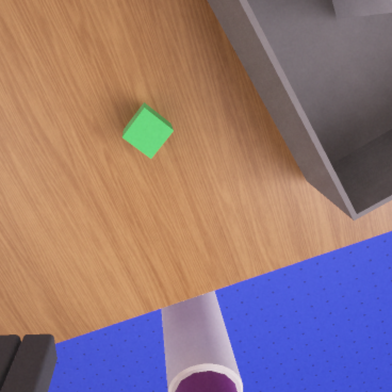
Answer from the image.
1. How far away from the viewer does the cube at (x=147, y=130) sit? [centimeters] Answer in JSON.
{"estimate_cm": 31.4}
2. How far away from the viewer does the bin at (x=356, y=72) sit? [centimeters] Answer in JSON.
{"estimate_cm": 35.0}
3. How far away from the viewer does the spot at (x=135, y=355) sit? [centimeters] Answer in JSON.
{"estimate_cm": 141.2}
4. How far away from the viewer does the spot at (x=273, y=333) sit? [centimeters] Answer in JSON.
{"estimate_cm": 145.3}
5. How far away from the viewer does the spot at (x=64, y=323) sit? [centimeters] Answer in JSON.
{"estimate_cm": 41.3}
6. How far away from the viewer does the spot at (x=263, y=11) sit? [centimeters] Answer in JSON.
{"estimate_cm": 32.0}
